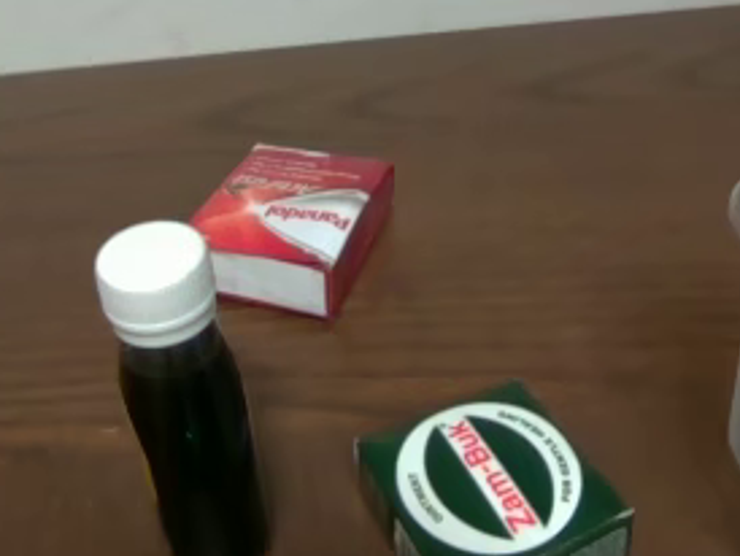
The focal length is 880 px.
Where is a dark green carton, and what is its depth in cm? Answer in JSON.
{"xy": [503, 519], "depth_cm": 25.0}
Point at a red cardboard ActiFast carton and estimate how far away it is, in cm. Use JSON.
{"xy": [287, 222], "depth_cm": 37.2}
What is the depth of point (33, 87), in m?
0.590
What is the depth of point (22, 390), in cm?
34.5
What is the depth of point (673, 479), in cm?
29.0
